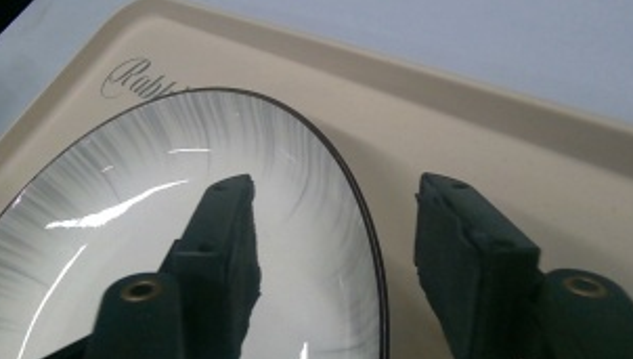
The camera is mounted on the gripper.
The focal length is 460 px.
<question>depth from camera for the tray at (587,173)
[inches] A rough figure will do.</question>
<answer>approx. 5 in</answer>
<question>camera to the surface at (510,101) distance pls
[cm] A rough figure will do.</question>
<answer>approx. 14 cm</answer>
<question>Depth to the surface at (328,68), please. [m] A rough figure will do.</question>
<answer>approx. 0.19 m</answer>
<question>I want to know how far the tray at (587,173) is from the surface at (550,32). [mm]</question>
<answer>approx. 57 mm</answer>
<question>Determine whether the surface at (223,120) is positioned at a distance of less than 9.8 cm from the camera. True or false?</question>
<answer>false</answer>
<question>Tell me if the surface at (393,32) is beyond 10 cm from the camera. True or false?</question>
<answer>true</answer>
